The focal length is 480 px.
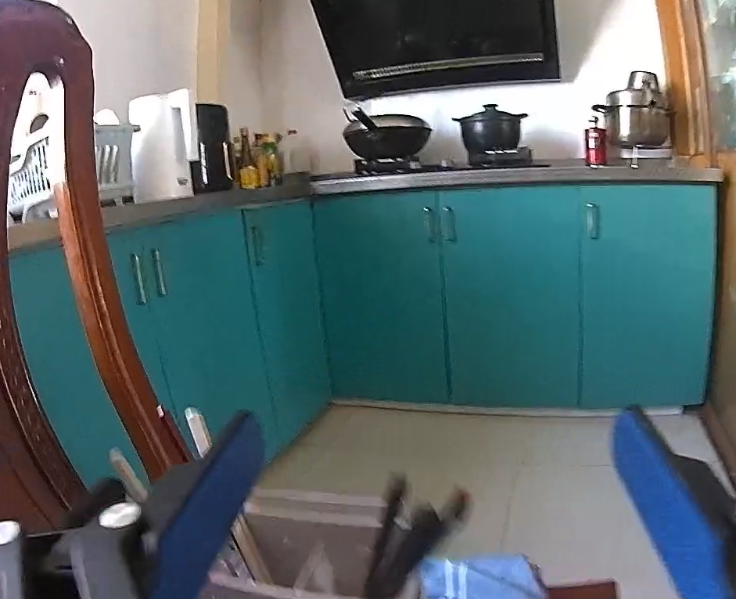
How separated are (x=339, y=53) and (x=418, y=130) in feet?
1.718

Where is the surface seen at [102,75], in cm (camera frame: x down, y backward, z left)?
(-72.1, -131.2, 91.5)

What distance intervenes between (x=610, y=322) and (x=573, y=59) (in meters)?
1.077

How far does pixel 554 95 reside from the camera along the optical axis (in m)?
1.682

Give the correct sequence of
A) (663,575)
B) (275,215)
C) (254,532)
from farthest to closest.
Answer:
(275,215) → (663,575) → (254,532)

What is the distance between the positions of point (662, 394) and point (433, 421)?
0.779 meters

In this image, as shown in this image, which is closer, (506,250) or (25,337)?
(25,337)

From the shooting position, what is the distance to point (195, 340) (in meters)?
1.078

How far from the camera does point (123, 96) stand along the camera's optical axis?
1.410m

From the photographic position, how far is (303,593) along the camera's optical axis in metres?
0.239

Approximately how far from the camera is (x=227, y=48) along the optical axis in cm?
175.4

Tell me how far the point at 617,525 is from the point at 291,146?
1944mm

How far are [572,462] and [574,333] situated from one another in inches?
15.88

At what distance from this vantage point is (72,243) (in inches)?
14.72

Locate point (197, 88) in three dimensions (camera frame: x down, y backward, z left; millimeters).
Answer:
(-839, -1746, 718)

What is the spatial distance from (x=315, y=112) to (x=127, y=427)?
6.194 feet

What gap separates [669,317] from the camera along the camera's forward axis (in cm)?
127.1

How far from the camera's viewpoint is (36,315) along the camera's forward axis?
2.241ft

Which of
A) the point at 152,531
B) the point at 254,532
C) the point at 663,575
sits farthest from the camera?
the point at 663,575

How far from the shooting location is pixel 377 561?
20.0cm

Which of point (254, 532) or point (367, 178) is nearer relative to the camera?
point (254, 532)

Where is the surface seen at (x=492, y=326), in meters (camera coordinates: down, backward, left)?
(0.087, -1.482, -0.389)
